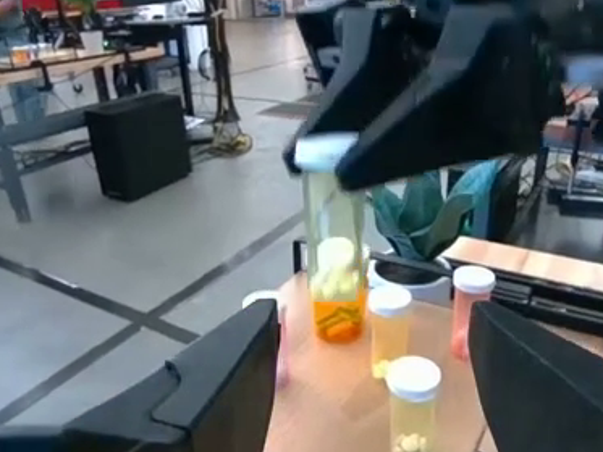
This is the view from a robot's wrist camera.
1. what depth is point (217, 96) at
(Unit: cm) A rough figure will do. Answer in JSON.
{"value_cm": 437}
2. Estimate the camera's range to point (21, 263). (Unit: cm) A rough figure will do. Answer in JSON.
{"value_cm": 271}
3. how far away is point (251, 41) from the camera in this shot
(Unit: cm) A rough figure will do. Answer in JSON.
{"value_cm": 601}
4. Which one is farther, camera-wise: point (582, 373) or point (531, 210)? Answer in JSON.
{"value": "point (531, 210)"}
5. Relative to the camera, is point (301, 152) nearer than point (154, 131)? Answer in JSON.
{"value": true}
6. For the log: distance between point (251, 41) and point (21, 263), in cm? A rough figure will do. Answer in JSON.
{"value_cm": 411}
